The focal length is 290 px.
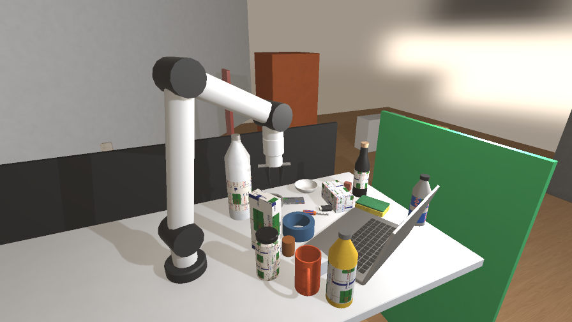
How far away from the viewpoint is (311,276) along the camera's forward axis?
715 mm

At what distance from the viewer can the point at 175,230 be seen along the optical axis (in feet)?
2.403

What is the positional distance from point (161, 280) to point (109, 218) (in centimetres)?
55.1

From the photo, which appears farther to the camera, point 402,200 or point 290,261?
point 402,200

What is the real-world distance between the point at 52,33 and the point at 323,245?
8.503ft

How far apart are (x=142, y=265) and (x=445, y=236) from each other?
3.154 ft

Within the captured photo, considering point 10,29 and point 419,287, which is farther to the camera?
point 10,29

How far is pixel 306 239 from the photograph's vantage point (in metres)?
0.938

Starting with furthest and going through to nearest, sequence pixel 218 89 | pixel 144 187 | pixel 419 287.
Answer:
pixel 144 187
pixel 419 287
pixel 218 89

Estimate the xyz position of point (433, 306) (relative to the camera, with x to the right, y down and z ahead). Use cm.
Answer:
(66.2, 65.4, 129.2)

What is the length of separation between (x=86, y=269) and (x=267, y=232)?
54.2cm

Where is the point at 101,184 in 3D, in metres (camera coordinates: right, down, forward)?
(-0.715, 0.090, 1.120)

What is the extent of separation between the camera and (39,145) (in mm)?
2192

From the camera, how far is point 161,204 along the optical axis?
49.09 inches

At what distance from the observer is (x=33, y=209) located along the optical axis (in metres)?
1.054

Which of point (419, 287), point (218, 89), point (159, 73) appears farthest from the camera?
point (419, 287)

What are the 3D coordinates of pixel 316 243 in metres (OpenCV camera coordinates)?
(0.098, 0.260, 0.913)

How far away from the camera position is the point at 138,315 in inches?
27.09

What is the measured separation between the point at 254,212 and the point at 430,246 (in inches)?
22.36

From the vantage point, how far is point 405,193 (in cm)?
134.2

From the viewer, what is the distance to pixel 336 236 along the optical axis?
943mm

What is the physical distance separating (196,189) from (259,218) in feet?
1.834
